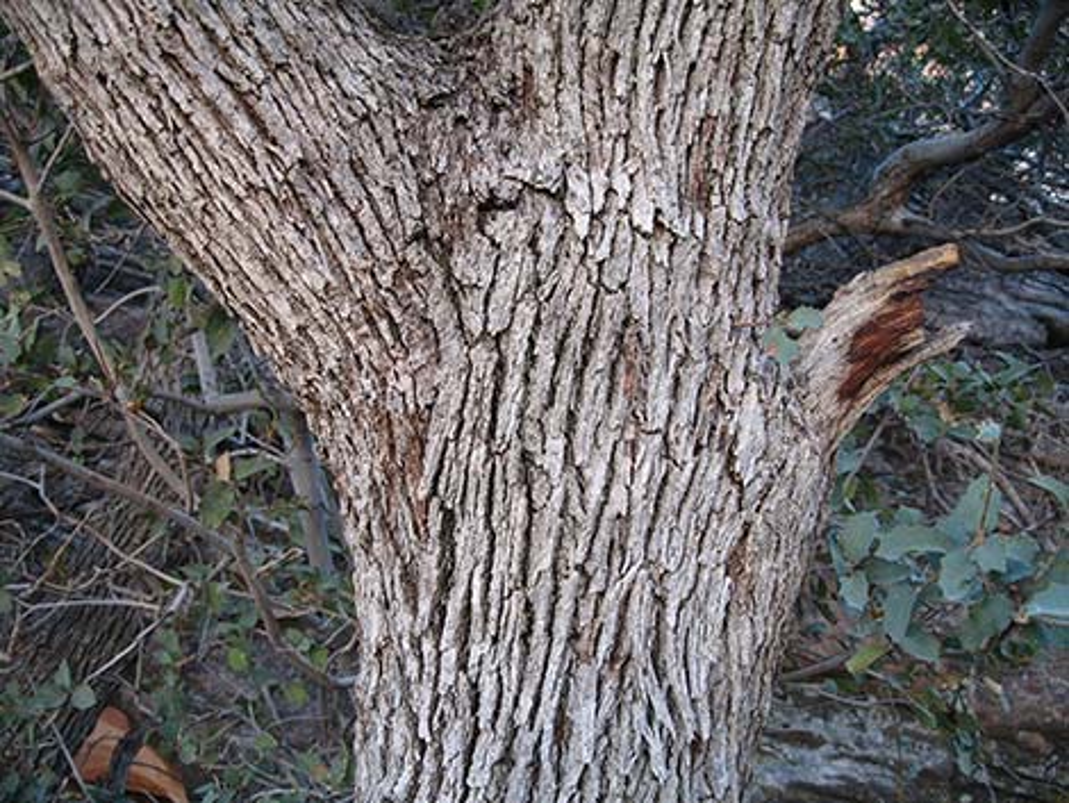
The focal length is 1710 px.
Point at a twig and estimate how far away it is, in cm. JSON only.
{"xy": [310, 492], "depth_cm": 185.3}
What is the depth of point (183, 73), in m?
1.141
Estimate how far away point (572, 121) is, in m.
1.175
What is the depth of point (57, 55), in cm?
115.8
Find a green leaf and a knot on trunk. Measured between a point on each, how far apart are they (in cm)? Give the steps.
Green leaf: pixel (913, 542), depth ≈ 122.1 cm
Knot on trunk: pixel (872, 340), depth ≈ 123.4 cm
Difference in the image plane ≈ 14.7 cm
Depth difference = 123.4 − 122.1 = 1.3 cm
Distance = √(difference in the image plane² + depth difference²) = √(14.7² + 1.3²) = 14.8 cm
